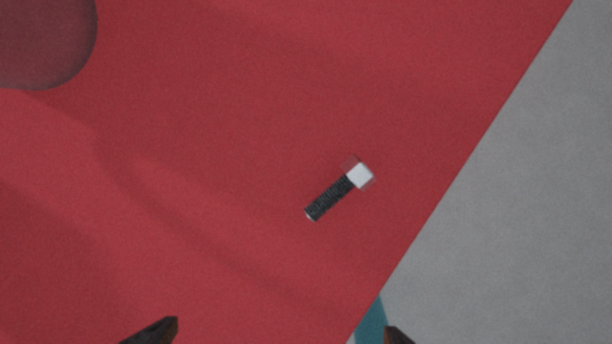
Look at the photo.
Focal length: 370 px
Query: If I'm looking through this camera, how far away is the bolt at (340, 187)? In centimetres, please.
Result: 21.9cm
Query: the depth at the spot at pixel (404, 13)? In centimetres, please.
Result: 21.5cm
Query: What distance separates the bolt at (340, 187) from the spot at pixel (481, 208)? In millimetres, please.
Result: 949mm
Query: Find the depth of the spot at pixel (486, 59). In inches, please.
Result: 8.5in
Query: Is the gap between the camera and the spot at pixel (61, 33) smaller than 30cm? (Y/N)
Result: Y
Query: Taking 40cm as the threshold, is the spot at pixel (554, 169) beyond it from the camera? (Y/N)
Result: Y
